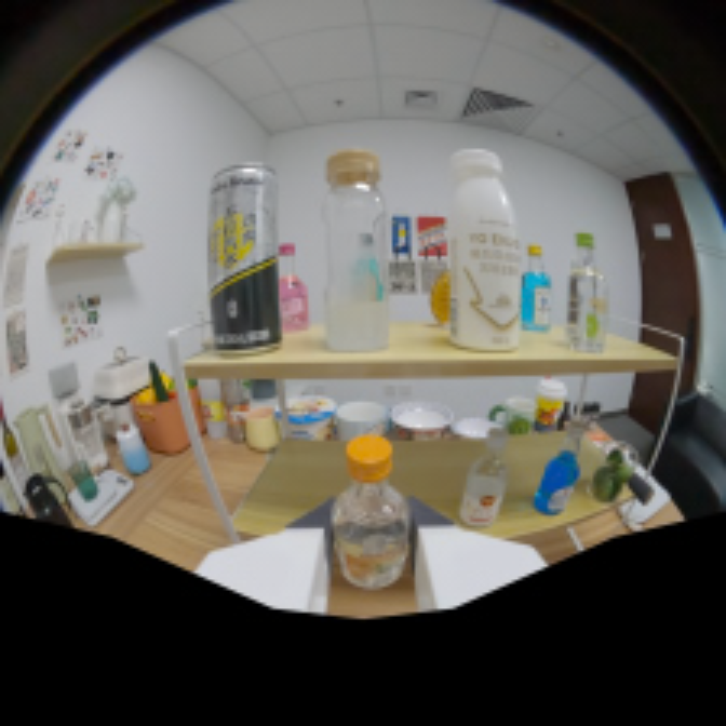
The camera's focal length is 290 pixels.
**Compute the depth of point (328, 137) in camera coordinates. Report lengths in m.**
1.649 m

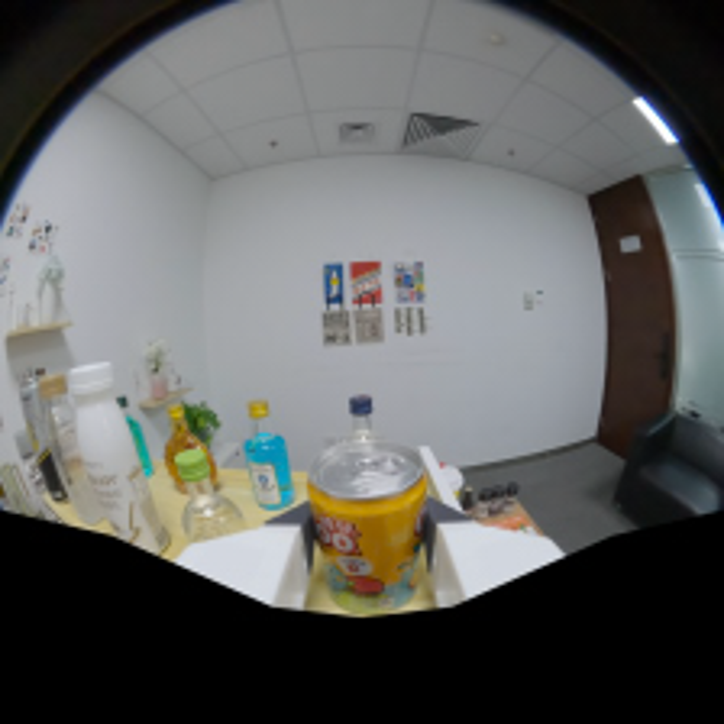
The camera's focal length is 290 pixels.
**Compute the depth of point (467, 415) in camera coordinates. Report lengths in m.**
2.006 m

